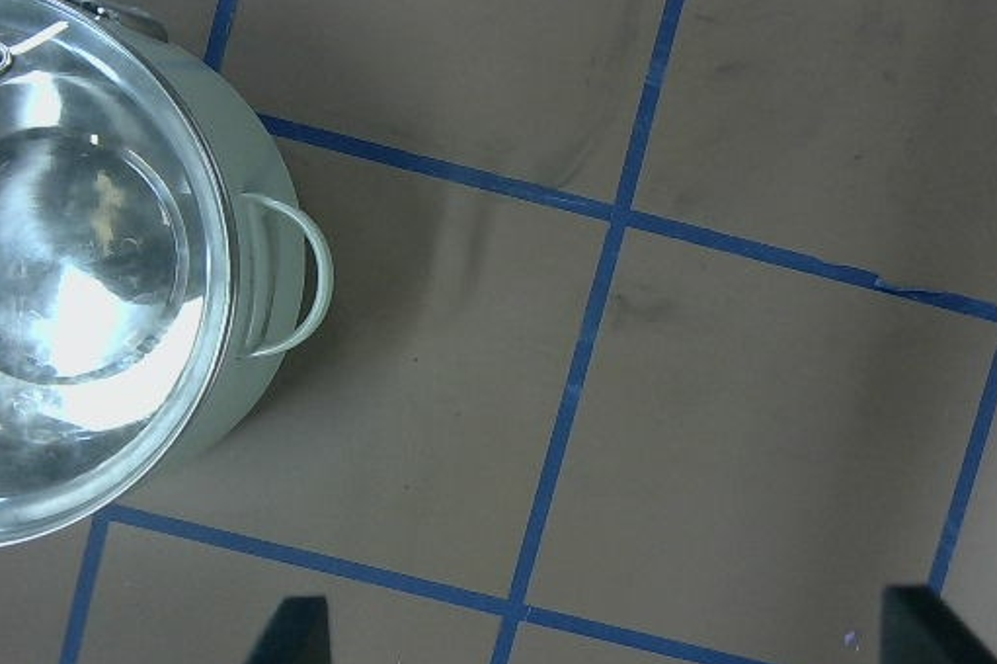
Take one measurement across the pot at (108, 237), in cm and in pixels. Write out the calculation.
Actual size ≈ 21.2 cm
Edges: (118, 6), (118, 495)
Apparent size = 495 − 6 = 489 px
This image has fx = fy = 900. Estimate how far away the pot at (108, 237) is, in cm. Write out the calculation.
Distance = focal length × actual size ÷ apparent size = 900 × 21.2 ÷ 489 = 39.0 cm
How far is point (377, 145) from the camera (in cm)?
50.7
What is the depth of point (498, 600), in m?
0.525
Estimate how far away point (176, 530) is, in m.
0.518
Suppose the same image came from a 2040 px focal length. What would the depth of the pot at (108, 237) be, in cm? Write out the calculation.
Distance = focal length × actual size ÷ apparent size = 2040 × 21.2 ÷ 489 = 88.4 cm
